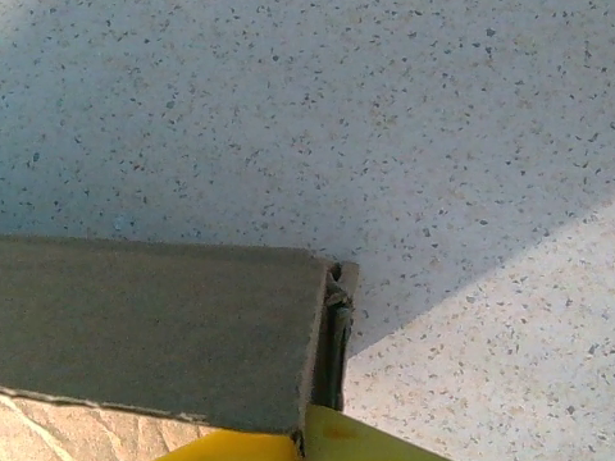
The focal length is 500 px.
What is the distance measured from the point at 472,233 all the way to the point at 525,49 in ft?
0.32

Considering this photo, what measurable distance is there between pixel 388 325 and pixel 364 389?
36mm

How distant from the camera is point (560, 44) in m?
0.25

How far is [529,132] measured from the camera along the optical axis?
0.25 metres

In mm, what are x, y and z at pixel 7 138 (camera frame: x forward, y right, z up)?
(287, -175, 53)

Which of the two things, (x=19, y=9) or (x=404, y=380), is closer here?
(x=404, y=380)

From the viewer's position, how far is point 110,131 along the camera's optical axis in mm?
279

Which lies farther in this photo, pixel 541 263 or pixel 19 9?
pixel 19 9

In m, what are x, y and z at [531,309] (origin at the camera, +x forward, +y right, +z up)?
(0.250, 0.111, -0.039)

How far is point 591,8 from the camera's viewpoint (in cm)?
25.3

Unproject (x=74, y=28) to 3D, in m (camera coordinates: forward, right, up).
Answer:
(0.284, -0.133, 0.115)

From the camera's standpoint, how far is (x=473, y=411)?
0.25 metres

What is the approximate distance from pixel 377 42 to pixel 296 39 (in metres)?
0.04

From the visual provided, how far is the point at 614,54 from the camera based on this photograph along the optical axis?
25.1 cm

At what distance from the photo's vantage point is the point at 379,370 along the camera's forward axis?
0.845ft

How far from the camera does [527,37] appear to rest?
0.26m

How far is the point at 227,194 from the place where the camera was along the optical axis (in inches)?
10.64

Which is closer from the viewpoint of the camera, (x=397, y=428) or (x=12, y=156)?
(x=397, y=428)

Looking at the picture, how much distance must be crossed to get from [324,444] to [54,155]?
266 mm

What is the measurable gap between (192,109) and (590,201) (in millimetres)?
209

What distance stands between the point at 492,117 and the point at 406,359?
5.11 inches
